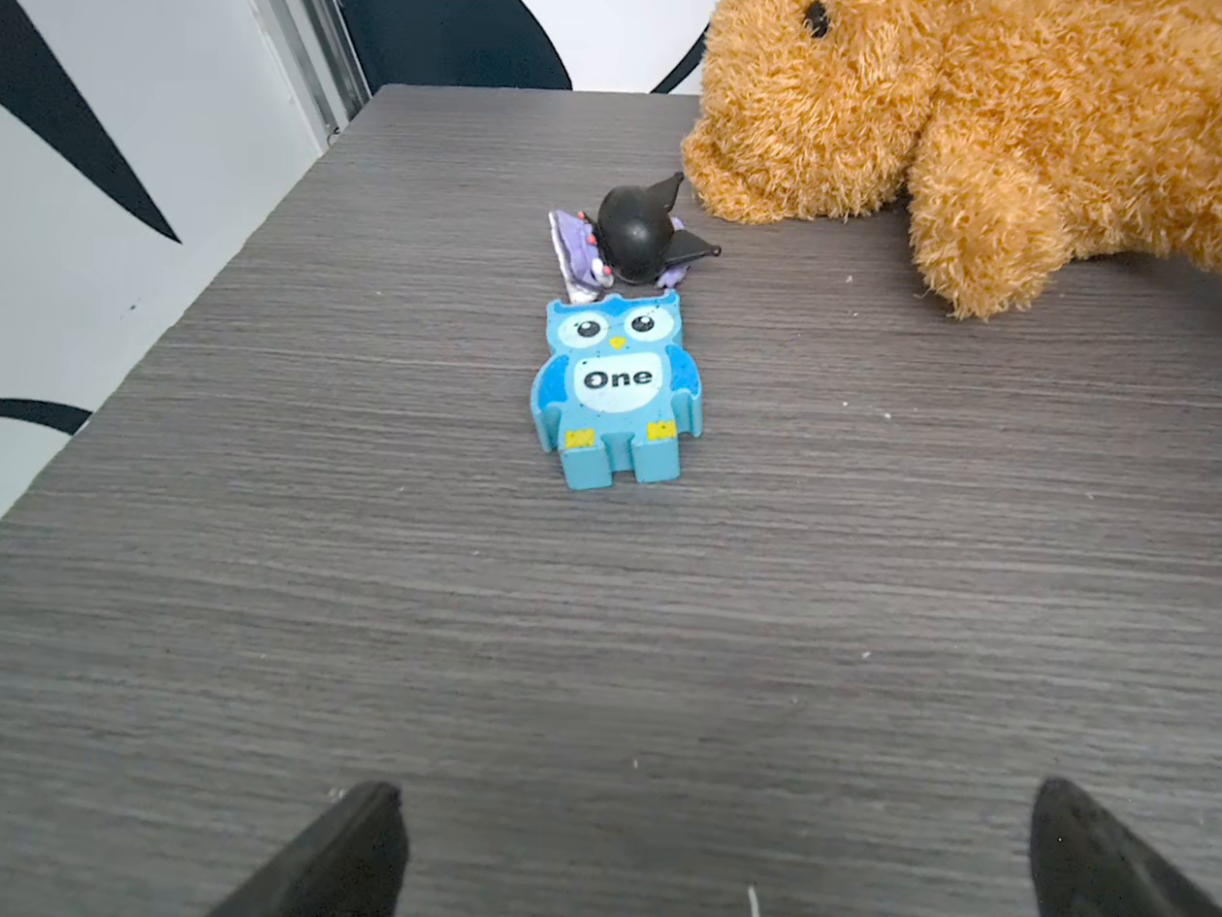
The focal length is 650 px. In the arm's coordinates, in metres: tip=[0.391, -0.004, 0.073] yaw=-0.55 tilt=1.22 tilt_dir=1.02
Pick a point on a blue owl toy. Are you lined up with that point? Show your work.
Blue owl toy: at (617, 386)
Where the gripper would land if lowered straight down: (704, 913)
Error right in the image ≈ -0.027 m
Error up in the image ≈ 0.132 m
Image right, in the arm's axes = (cos(yaw), sin(yaw)) = (cos(-0.55), sin(-0.55)) = (0.853, -0.523)
Image up, in the arm's axes = (-sin(yaw), cos(yaw)) = (0.523, 0.853)
Move = error right * image right + error up * image up = -0.027 * (0.853, -0.523) + 0.132 * (0.523, 0.853) = (0.046, 0.127) m
New position = tip + move = (0.391, -0.004) + (0.046, 0.127) = (0.437, 0.123) m
Distance to move = sqrt(0.046^2 + 0.127^2) = 0.135 m
Lined up (within 0.02 m)? 0.135 >= 0.02, so no
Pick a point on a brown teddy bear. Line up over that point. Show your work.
Brown teddy bear: at (1062, 94)
Where the gripper would land if lowered straight down: (704, 913)
Error right in the image ≈ 0.129 m
Error up in the image ≈ 0.218 m
Image right, in the arm's axes = (cos(yaw), sin(yaw)) = (cos(-0.55), sin(-0.55)) = (0.853, -0.523)
Image up, in the arm's axes = (-sin(yaw), cos(yaw)) = (0.523, 0.853)
Move = error right * image right + error up * image up = 0.129 * (0.853, -0.523) + 0.218 * (0.523, 0.853) = (0.224, 0.118) m
New position = tip + move = (0.391, -0.004) + (0.224, 0.118) = (0.615, 0.114) m
Distance to move = sqrt(0.224^2 + 0.118^2) = 0.253 m
Lined up before the move (within 0.02 m)? 0.253 >= 0.02, so no
